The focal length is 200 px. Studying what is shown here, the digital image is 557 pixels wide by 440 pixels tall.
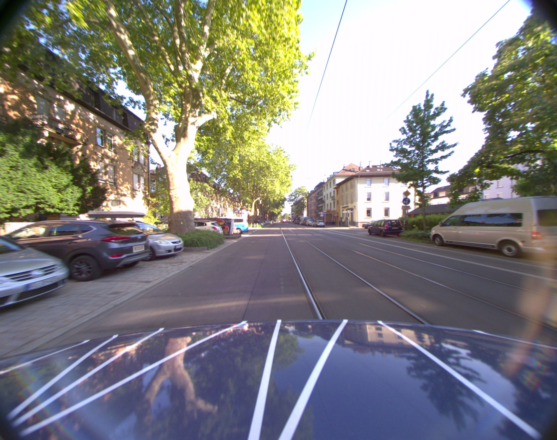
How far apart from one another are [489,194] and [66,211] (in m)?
65.3

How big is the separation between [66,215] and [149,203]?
40.6ft

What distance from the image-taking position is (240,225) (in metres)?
23.1

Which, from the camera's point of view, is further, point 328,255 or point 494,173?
point 494,173

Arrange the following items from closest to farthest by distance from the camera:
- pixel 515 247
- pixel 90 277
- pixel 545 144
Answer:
pixel 90 277 < pixel 515 247 < pixel 545 144

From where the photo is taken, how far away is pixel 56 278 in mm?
4153

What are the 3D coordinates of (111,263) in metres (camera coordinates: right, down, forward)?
(-4.56, 1.13, 5.31)

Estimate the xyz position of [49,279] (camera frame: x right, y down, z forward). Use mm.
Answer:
(-4679, 1157, 3972)

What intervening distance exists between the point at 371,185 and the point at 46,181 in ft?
134

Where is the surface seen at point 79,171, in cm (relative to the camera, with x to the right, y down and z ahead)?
(-1278, -323, 1249)

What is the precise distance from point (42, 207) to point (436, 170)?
80.4 ft

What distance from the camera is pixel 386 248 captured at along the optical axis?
428 inches

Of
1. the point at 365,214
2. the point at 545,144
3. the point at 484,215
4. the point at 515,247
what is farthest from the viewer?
the point at 365,214

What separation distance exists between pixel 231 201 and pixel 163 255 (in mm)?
69909

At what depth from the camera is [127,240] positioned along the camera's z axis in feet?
18.9

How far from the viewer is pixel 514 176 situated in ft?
44.0

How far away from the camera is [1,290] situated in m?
3.32

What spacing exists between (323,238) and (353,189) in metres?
25.6

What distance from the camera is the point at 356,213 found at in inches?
1488

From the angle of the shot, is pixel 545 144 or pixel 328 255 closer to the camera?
pixel 328 255

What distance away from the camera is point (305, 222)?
60253 mm

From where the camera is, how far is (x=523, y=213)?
7541mm

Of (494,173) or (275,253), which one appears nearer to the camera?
(275,253)
